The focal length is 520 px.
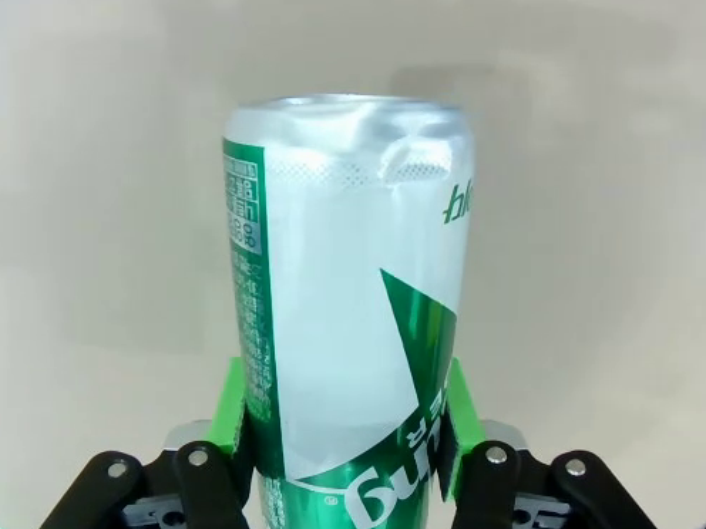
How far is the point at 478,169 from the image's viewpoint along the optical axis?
0.21m

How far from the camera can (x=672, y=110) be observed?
202 millimetres

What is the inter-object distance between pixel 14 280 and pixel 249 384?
174 millimetres

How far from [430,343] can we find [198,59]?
5.77 inches

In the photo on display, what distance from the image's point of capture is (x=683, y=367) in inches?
10.15

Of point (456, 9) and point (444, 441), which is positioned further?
point (456, 9)

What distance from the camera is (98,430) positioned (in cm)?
24.9

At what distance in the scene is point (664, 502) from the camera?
0.31m

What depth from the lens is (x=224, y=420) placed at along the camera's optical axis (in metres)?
0.11

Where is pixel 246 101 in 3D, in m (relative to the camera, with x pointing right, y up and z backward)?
(-0.042, 0.064, -0.192)

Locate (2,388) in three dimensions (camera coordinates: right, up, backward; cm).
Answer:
(-19.7, -7.0, -23.6)

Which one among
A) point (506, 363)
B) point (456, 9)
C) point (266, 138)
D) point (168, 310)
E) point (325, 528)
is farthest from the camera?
point (506, 363)

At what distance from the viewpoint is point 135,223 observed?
20.8 cm

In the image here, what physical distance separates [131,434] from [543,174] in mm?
244

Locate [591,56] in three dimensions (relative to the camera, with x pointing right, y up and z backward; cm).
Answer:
(10.2, 8.9, -19.2)

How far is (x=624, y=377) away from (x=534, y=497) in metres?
0.20

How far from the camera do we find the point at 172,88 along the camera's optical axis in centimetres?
18.8

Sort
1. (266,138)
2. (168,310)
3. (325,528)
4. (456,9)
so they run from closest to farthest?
1. (266,138)
2. (325,528)
3. (456,9)
4. (168,310)

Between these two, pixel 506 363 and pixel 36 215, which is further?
pixel 506 363

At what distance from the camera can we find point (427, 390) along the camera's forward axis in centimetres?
10.9

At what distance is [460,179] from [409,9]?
0.390ft

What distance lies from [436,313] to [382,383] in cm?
1.8

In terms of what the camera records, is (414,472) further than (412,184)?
Yes
